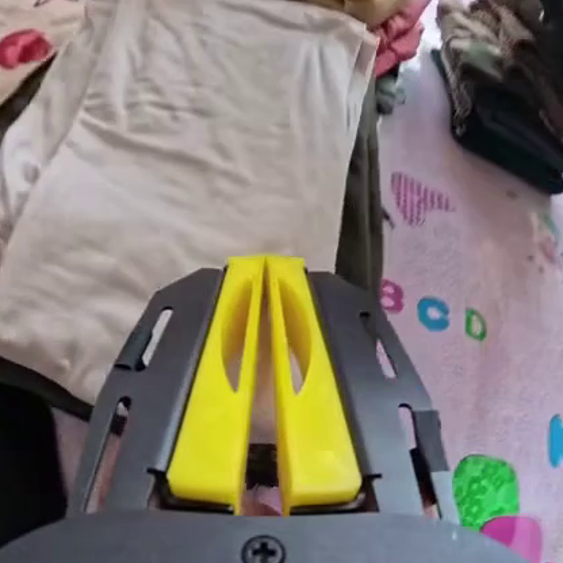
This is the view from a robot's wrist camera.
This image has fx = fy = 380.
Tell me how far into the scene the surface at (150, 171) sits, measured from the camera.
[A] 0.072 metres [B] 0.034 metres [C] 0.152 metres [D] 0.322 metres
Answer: [C]
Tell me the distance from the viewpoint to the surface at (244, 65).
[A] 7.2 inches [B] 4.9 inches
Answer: [A]
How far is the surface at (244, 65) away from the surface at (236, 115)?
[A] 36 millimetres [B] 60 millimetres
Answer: [A]
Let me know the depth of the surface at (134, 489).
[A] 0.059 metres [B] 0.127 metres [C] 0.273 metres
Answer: [A]
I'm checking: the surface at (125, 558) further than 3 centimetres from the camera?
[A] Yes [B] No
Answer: [A]
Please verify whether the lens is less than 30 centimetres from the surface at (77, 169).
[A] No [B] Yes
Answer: [B]
